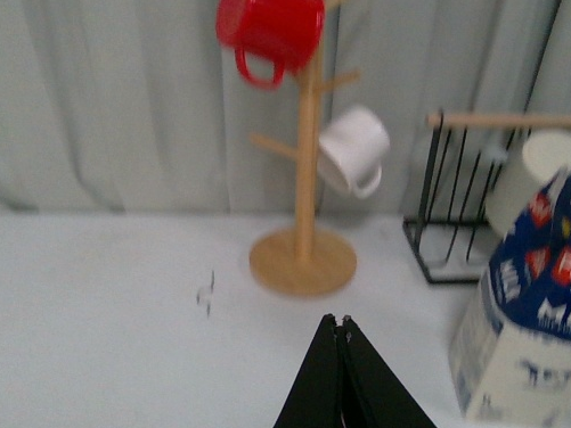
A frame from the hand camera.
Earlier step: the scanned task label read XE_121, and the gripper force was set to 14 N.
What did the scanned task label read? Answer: XE_121
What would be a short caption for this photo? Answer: Wooden mug stand on a white table
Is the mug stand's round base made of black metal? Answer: No, the round base looks like light-coloured wood.
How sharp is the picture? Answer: The picture is soft and somewhat blurry overall.
quick check: the spot at (x=9, y=49) or the point at (x=543, y=303) closer to cam? Reply in plain English. Answer: Should be the point at (x=543, y=303).
